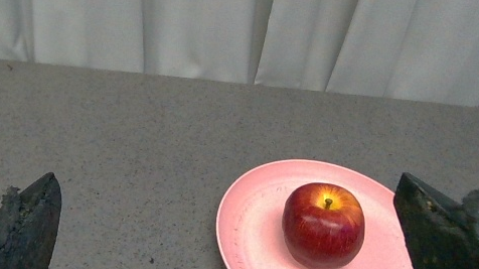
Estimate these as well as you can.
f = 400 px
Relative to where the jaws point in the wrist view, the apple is 202mm down.
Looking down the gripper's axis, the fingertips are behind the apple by 188mm.
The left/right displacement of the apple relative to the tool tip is 114mm right.
